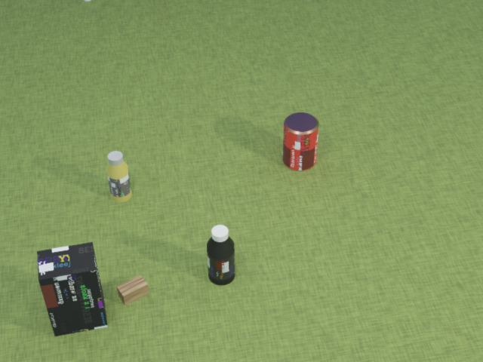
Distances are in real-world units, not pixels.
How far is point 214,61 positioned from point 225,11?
0.24 meters

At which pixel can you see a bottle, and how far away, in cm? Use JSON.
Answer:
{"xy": [118, 177], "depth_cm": 159.3}

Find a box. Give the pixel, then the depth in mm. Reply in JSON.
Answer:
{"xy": [72, 289], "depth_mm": 1319}

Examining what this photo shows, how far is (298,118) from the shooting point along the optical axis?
5.459 feet

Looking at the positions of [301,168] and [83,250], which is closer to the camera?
[83,250]

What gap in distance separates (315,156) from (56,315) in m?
0.65

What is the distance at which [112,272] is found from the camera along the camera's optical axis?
150.1 cm

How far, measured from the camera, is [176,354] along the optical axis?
136.5 centimetres

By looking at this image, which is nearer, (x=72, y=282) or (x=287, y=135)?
(x=72, y=282)

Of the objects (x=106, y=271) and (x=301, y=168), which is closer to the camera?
(x=106, y=271)

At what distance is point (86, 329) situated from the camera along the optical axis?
139.9 cm

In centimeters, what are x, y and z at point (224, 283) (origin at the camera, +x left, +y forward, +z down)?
(3.2, 147.3, 19.3)

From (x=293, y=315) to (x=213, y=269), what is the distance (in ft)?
0.56

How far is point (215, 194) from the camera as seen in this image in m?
1.66

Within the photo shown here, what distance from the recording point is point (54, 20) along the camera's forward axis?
85.15 inches

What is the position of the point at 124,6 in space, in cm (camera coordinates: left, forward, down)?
(32.9, 221.4, -49.3)

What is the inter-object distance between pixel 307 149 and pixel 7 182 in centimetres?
64.7

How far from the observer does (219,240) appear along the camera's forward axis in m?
1.41

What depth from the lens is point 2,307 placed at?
144.3cm
